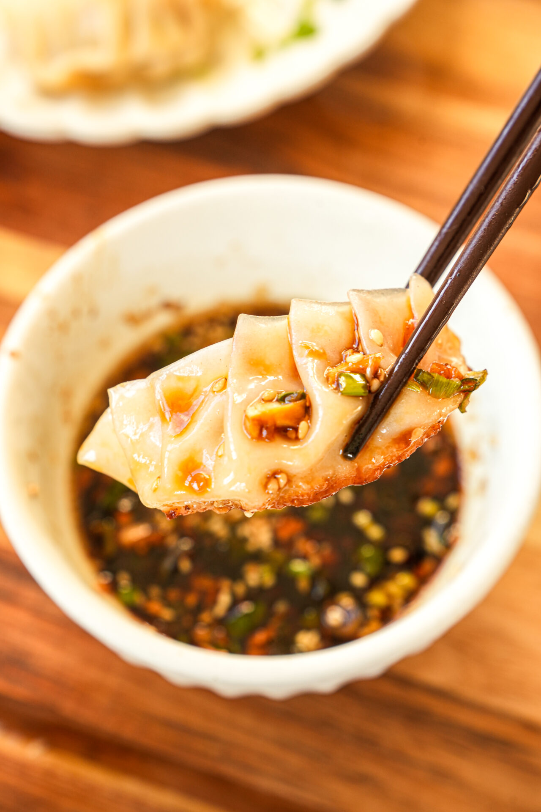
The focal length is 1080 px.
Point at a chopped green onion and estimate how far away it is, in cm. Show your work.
Pixel: (448, 384)
Edge pixels: (406, 383), (482, 383)
Apparent size = 482 − 406 = 76 px
Real size ≈ 1.6 cm
Depth = focal length × real size / apparent size = 1080 × 1.6 / 76 = 22.7 cm
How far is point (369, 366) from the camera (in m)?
0.225
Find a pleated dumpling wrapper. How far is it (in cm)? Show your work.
Pixel: (279, 408)
Edge pixels: (84, 464), (457, 350)
Apparent size = √((457 − 84)² + (464 − 350)²) = 390 px
Real size ≈ 8.4 cm
Depth = focal length × real size / apparent size = 1080 × 8.4 / 390 = 23.3 cm
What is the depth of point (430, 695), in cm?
31.0
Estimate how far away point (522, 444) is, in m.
0.272
